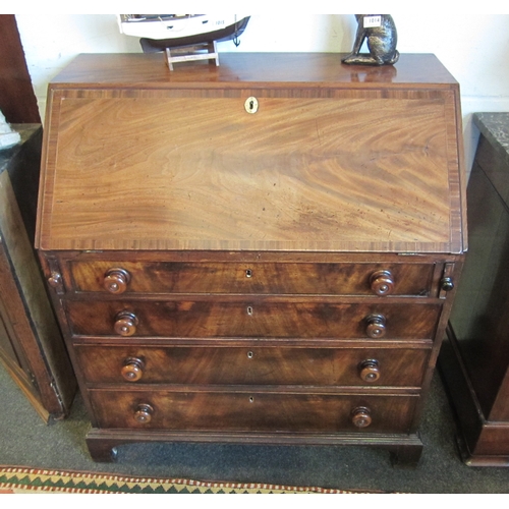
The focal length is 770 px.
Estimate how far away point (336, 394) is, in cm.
198.1
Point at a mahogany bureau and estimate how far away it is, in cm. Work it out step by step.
Location: (253, 245)
Opposite edges: (40, 224), (461, 264)
Size in the image = √((461 − 40)² + (264 − 224)²) = 423 px
Real size ≈ 97.3 cm
Distance from the camera = focal length × real size / size in the image = 770 × 97.3 / 423 = 177.1 cm
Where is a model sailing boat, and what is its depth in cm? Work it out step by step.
Location: (181, 29)
Opposite edges: (120, 31), (244, 27)
Size in the image = √((244 − 120)² + (31 − 27)²) = 124 px
Real size ≈ 29.2 cm
Distance from the camera = focal length × real size / size in the image = 770 × 29.2 / 124 = 181.3 cm
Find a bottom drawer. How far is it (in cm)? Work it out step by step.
Location: (253, 410)
Opposite edges: (92, 404), (412, 413)
Size in the image = √((412 − 92)² + (413 − 404)²) = 320 px
Real size ≈ 85.0 cm
Distance from the camera = focal length × real size / size in the image = 770 × 85.0 / 320 = 204.5 cm
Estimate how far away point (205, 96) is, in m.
1.759
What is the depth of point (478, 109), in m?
2.131
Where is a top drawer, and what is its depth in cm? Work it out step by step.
Location: (253, 279)
Opposite edges: (67, 276), (431, 279)
Size in the image = √((431 − 67)² + (279 − 276)²) = 364 px
Real size ≈ 84.0 cm
Distance from the camera = focal length × real size / size in the image = 770 × 84.0 / 364 = 177.7 cm
